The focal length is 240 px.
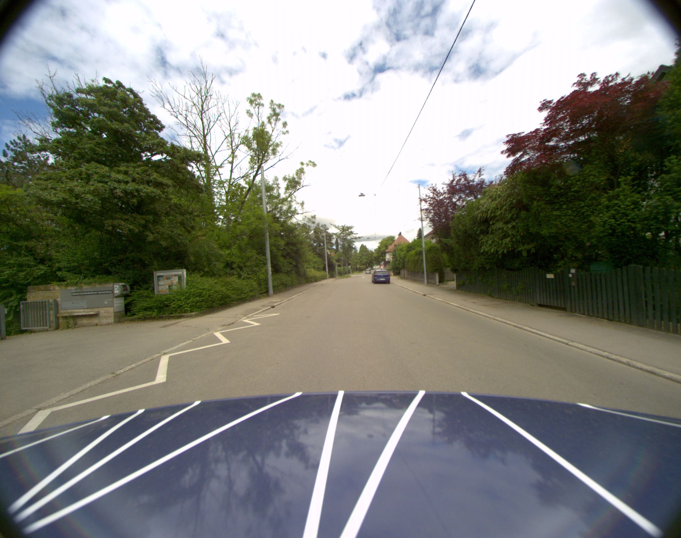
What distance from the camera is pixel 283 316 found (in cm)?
945

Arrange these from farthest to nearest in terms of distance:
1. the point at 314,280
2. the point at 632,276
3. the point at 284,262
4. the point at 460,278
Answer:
the point at 314,280
the point at 284,262
the point at 460,278
the point at 632,276

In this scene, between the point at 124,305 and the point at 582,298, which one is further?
the point at 124,305

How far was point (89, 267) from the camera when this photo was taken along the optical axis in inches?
377

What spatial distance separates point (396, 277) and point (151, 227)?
3039 centimetres

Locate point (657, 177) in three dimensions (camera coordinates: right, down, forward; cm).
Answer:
(731, -218, 554)

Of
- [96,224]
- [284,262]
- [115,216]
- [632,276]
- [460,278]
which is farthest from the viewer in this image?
[284,262]

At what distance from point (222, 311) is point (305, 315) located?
4587 millimetres

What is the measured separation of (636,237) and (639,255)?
2.91 ft

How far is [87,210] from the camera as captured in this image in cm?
695

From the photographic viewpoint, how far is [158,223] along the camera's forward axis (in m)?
9.09

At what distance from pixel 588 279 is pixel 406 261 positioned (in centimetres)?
2162

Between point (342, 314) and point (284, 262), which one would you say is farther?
point (284, 262)

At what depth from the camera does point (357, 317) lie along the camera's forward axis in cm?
824

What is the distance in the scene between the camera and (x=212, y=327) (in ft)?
26.5

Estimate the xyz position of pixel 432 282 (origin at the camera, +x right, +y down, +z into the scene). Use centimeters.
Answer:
(705, 85, 1868)

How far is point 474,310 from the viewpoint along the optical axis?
882cm

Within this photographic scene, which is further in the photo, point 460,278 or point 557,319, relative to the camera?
point 460,278

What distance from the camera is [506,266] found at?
9138 mm

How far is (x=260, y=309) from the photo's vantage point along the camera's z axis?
11.5 meters

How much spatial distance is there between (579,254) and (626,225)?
1.58m

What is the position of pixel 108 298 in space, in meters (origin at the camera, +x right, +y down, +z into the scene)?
(-8.81, 0.99, 9.01)

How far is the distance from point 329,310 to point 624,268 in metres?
8.82
